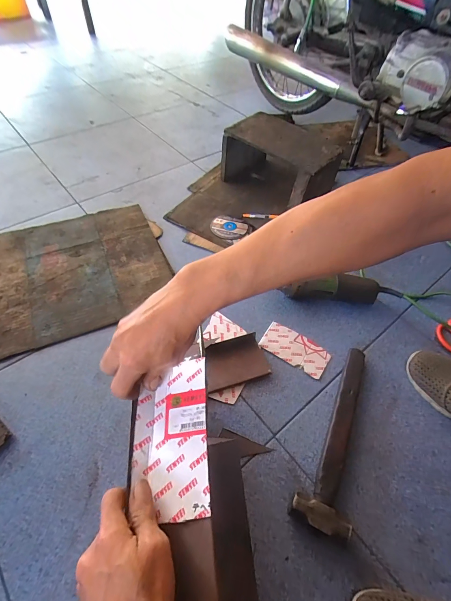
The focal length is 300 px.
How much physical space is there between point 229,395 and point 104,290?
363 mm

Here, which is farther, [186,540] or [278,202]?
[278,202]

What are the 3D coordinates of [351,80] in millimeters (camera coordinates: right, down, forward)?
(363, -636, 865)

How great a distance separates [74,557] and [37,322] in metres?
0.409

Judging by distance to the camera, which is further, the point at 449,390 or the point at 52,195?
the point at 52,195

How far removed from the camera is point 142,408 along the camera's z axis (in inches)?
13.63

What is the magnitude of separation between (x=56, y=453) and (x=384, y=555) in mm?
513

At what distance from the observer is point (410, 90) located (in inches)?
28.78

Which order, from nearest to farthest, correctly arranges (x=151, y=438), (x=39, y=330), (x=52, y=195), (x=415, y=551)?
(x=151, y=438), (x=415, y=551), (x=39, y=330), (x=52, y=195)

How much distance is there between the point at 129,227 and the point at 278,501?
69.9cm

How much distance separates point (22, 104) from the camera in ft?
4.281

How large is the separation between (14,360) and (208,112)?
4.125 feet

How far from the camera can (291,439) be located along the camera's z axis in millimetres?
510

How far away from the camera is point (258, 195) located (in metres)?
0.918

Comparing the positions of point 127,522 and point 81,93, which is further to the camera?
point 81,93

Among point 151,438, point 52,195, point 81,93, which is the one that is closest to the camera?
point 151,438

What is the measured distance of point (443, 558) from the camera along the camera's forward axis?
428 millimetres

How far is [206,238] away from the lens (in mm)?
793

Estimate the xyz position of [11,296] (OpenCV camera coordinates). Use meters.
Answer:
(-0.465, -0.008, 0.652)

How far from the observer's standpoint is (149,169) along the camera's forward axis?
3.315 ft

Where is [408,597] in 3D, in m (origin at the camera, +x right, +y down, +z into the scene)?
(0.229, 0.373, 0.375)

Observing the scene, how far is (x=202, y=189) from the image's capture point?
3.031 feet

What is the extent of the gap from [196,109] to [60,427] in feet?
4.523
